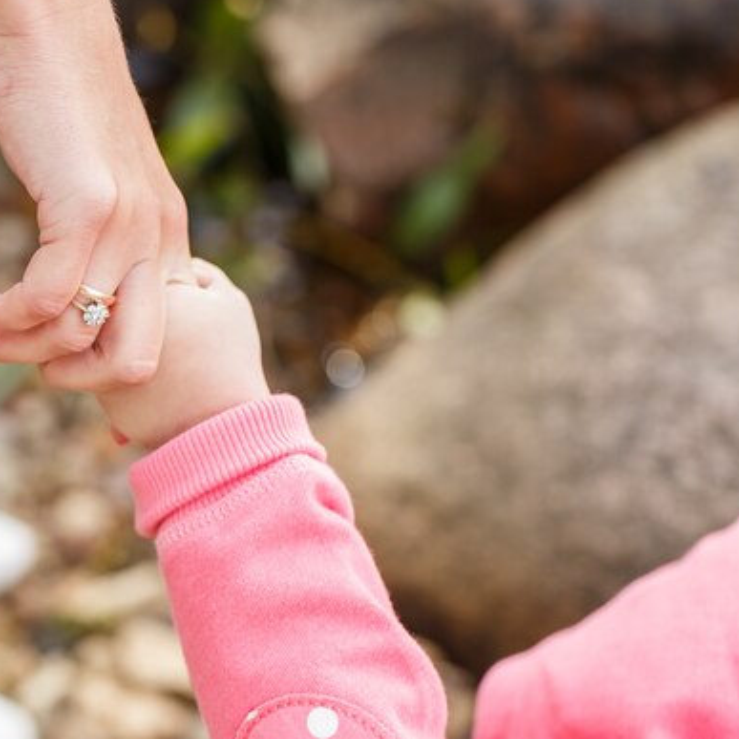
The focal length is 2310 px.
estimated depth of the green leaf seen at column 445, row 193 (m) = 1.57
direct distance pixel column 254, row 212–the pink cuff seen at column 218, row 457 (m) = 1.00
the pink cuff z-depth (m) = 0.75
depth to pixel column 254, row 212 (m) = 1.74
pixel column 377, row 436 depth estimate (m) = 1.27
